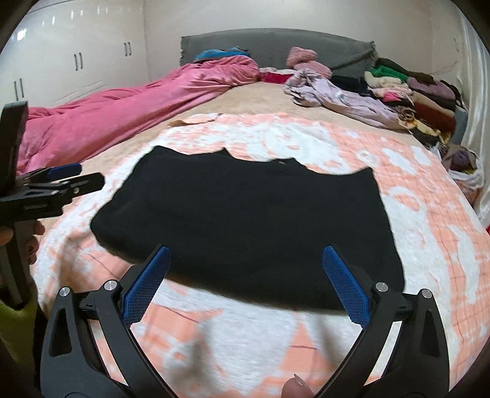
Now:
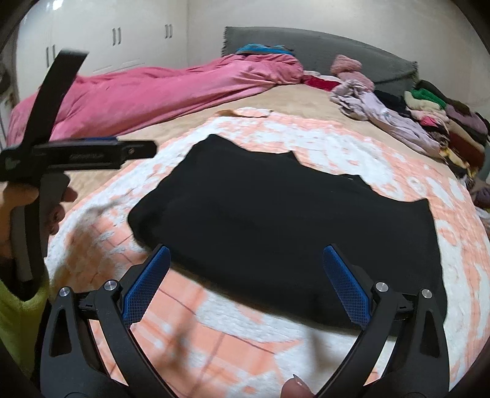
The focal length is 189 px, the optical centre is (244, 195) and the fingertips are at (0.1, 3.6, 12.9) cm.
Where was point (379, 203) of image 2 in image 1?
[315, 180]
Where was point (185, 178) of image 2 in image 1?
[134, 188]
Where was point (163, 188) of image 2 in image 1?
[117, 199]
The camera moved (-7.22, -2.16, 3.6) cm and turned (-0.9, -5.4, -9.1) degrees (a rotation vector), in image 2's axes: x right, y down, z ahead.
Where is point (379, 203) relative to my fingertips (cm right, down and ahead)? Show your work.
Same point in image 1: (315, 180)
Lens distortion: too large to triangulate
Depth by eye ≈ 24.2 cm
Right of the camera ≈ 21.3 cm
Down from the camera ≈ 1.4 cm
Offset = (right, down, depth) − fingertips = (21.3, 1.4, 24.2) − (0.1, 3.6, 12.9) = (21.2, -2.2, 11.3) cm
Between the fingers? no
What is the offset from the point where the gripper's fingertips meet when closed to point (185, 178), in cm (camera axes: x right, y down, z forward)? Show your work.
Same point in image 1: (134, 188)
Lens distortion: too large to triangulate
Depth by eye ≈ 26.2 cm
Right of the camera ≈ -8.5 cm
Down from the camera ≈ -2.4 cm
Offset = (right, down, depth) − fingertips = (-8.5, -2.4, 26.2) − (0.1, 3.6, 12.9) = (-8.6, -6.0, 13.3) cm
Between the fingers? no
